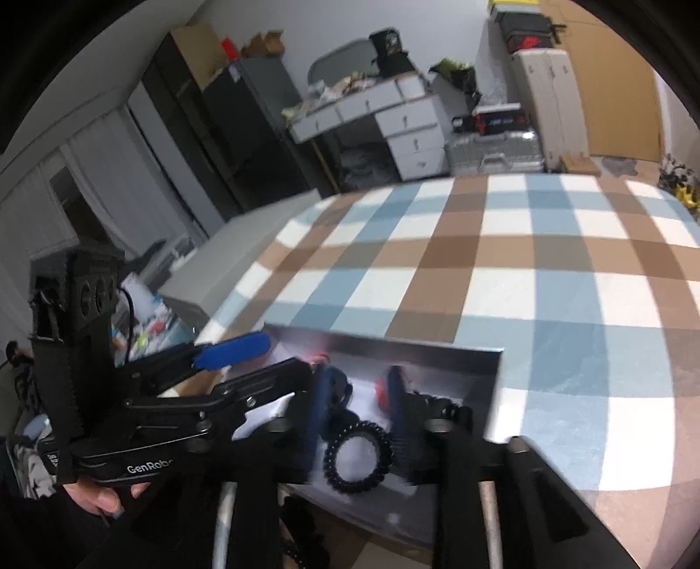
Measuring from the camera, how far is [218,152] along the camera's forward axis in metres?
1.910

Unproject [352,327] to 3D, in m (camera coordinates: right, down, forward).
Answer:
(-0.005, 0.023, 0.263)

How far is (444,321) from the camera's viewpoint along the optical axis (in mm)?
220

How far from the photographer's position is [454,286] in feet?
0.802

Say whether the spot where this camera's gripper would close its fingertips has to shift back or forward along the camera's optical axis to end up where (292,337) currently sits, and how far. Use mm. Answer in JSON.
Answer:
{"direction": "forward", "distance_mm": 72}

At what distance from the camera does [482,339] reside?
0.191 meters

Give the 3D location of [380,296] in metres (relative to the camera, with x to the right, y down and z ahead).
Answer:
(0.024, -0.007, 0.279)

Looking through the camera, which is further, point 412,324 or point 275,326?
point 412,324

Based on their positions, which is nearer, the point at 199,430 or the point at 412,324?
the point at 199,430

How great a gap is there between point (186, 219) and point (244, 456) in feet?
11.439

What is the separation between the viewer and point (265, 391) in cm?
12.3

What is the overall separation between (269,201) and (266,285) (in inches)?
77.22

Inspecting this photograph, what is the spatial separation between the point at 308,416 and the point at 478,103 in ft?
5.844

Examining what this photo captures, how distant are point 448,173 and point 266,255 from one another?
1326mm

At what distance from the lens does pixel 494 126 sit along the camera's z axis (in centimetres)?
88.4

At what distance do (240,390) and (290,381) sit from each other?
2.8cm

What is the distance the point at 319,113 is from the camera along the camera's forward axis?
4.403 feet

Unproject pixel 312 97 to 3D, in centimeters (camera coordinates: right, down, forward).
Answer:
(-35.4, -161.1, 164.1)

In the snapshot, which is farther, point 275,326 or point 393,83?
point 393,83

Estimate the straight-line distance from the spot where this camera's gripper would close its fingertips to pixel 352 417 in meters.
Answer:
0.061

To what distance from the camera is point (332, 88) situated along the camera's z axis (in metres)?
1.299

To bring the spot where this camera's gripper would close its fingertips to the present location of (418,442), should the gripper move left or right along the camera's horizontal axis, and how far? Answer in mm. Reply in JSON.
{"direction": "right", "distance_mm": 18}

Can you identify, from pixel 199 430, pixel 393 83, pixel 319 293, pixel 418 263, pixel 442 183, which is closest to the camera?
pixel 199 430

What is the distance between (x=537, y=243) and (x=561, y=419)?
0.621 ft

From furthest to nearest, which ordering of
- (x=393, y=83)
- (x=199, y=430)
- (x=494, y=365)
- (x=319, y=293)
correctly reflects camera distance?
1. (x=393, y=83)
2. (x=319, y=293)
3. (x=494, y=365)
4. (x=199, y=430)

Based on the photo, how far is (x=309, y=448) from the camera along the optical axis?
7.6 centimetres

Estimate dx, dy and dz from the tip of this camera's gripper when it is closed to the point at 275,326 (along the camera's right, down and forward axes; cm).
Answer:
(-6.5, -1.9, 7.5)
